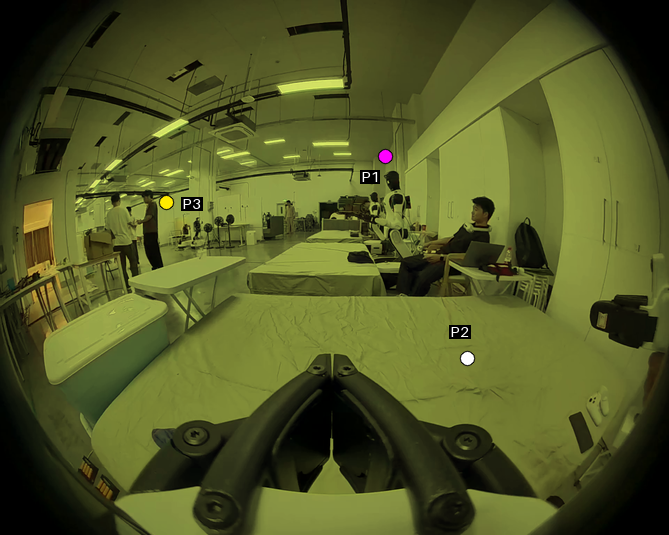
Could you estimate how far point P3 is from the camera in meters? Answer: 6.20 metres
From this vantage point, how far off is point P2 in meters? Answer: 0.57 metres
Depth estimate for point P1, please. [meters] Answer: 7.63 metres
